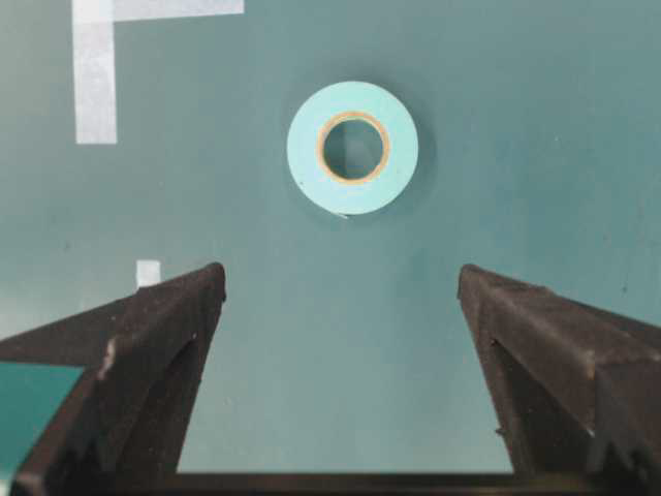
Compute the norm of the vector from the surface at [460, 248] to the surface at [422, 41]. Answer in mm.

87 millimeters.

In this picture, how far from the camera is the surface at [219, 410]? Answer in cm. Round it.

30 centimeters.

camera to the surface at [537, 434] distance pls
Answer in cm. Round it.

12 centimeters.

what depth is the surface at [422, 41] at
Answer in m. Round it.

0.28 meters.

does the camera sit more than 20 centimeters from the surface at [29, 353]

No.

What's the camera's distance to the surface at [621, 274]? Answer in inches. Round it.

11 inches.

